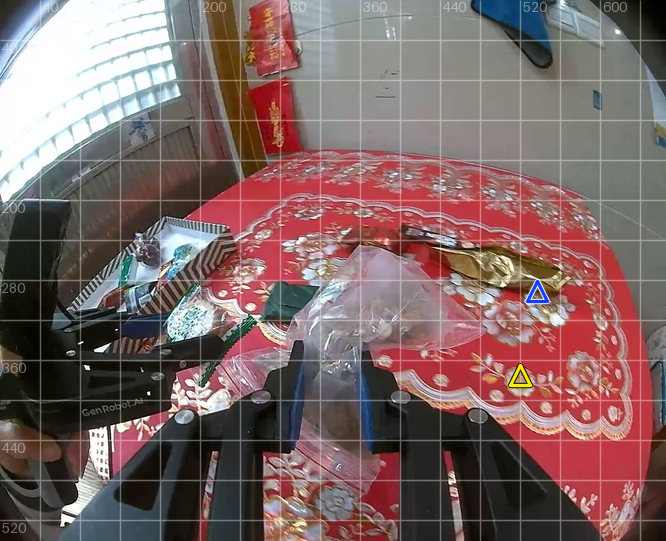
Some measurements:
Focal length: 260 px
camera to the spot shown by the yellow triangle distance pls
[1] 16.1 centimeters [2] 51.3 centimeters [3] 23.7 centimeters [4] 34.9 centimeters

1

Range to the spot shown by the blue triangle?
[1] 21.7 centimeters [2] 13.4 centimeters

1

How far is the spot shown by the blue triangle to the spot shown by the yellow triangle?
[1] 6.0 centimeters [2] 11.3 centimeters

2

